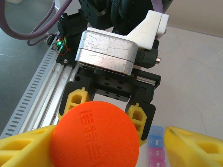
<question>What is the Euclidean distance between pixel column 35, row 115 and the cap @ column 95, row 137?</question>
<answer>378 mm</answer>
<question>What is the Euclidean distance between pixel column 36, row 136 and pixel column 49, row 119?</question>
<answer>347 mm</answer>
<question>What is the Euclidean distance between pixel column 92, row 99 and pixel column 205, row 140?</question>
<answer>131 mm</answer>
<question>What is the Euclidean distance between pixel column 11, row 115 and pixel column 7, row 121?</question>
<answer>20 mm</answer>
<question>Check whether the distance from the camera to the cap @ column 95, row 137 is below 93 mm.</question>
<answer>Yes</answer>
<question>How much further from the lens than pixel column 92, row 99 is pixel column 7, row 121?</question>
<answer>194 mm</answer>
